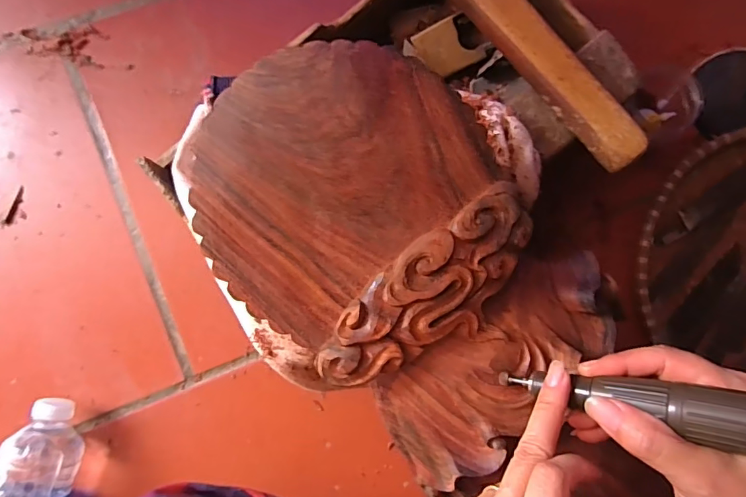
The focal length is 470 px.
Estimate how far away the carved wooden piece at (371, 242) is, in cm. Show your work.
Edges: (211, 107), (532, 407)
Actual span ≈ 26.5 cm
Span in pixels = √((532 - 211)² + (407 - 107)²) = 439 px
Distance from the camera = focal length · actual span / span in pixels = 470 · 26.5 / 439 = 28.4 cm
